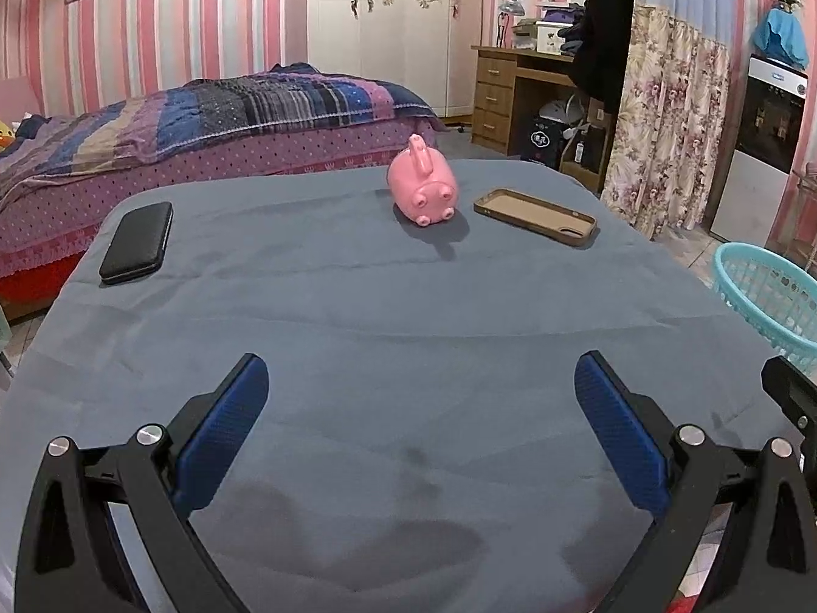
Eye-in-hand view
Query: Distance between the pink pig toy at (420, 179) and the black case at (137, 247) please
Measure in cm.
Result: Close to 33.3 cm.
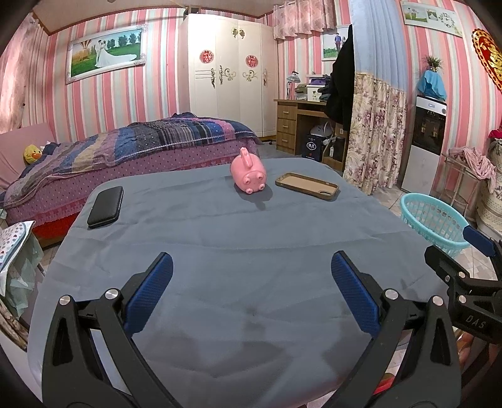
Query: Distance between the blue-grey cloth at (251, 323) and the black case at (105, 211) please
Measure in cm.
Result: Close to 37.3 cm.
